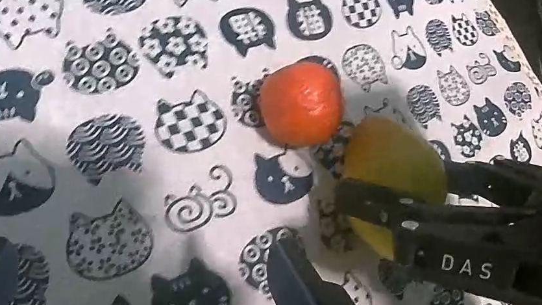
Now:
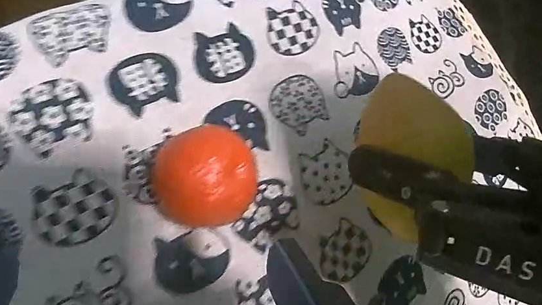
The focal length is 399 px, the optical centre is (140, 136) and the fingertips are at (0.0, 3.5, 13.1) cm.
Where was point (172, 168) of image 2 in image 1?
[278, 91]
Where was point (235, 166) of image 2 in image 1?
[330, 93]
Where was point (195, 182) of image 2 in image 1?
[300, 100]
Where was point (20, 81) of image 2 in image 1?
[149, 13]
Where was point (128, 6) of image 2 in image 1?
out of view
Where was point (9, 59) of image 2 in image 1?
out of view
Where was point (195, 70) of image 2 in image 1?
[287, 27]
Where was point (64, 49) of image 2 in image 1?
out of view
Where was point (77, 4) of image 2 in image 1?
out of view
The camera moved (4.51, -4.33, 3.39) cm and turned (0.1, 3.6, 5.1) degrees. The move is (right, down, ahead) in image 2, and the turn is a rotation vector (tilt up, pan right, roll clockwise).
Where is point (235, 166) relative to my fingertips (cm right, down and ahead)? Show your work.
Match in image 1: (330, 93)
Lens distortion: too large to triangulate
Depth by eye: about 16.4 cm
Right of the camera = (x - centre x) * depth / focal length = (235 - 140) * 16.4 / 399 = 3.9 cm
Down from the camera = (y - centre y) * depth / focal length = (166 - 136) * 16.4 / 399 = 1.2 cm
Offset = (right, down, depth) - fingertips = (3.9, 1.2, 16.4) - (0.0, 3.5, 13.1) = (3.9, -2.3, 3.3) cm
Is that point where the fingertips would close? no
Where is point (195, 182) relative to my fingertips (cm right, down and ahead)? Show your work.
Match in image 1: (300, 100)
Lens distortion: small
With the camera's turn undone = (300, 100) rotated by (-0.1, -3.6, -5.1) degrees = (268, 89)
Shift in y = 89 - 182 = -93 px
Pixels from centre = 89 - 136 = -47 px
Depth = (focal length * move down - pixels from centre * move ahead) / shift = (399 * (-4.33) - (-47) * 3.39) / (-93) = (-1727.67 - (-159.33)) / (-93) = -1568.34 / (-93) = 16.9 cm
Right of the camera = (x - centre x) * depth / focal length = (195 - 140) * 16.9 / 399 = 2.3 cm
Down from the camera = (y - centre y) * depth / focal length = (182 - 136) * 16.9 / 399 = 1.9 cm
Offset = (right, down, depth) - fingertips = (2.3, 1.9, 16.9) - (0.0, 3.5, 13.1) = (2.3, -1.6, 3.8) cm
Is that point where the fingertips would close? no
